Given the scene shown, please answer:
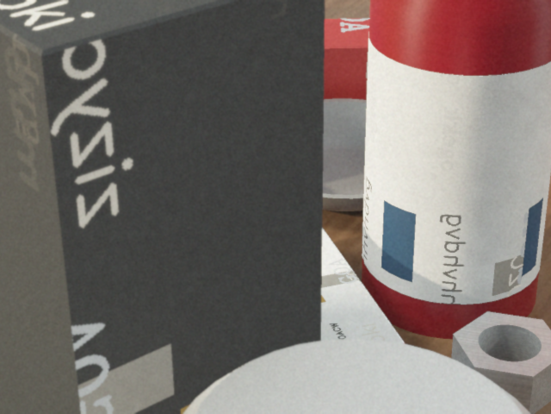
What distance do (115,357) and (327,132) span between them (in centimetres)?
31.6

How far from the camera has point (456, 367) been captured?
0.223 metres

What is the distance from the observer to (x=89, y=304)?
9.74 inches

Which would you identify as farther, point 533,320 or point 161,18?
point 533,320

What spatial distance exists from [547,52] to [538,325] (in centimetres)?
9.1

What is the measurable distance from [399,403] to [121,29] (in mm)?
84

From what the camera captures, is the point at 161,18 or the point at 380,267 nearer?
the point at 161,18

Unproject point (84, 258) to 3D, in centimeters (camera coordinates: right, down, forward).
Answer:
(-3.7, 1.0, 24.2)

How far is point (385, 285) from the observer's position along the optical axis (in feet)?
1.446

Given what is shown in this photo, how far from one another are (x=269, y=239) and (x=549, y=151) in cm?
17.4

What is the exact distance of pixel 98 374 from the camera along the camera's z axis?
0.257 m

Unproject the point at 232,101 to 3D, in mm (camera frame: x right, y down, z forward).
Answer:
(-9, -21, 251)

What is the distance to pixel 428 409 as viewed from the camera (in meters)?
0.213

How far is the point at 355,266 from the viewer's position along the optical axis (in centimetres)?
47.9

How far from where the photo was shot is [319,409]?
213 mm

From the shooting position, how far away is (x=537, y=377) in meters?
0.393

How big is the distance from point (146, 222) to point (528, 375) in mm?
184

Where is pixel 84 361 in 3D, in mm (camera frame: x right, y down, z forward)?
(-39, 32, 253)

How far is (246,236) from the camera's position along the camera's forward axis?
268 millimetres

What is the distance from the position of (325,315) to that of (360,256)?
0.103 meters
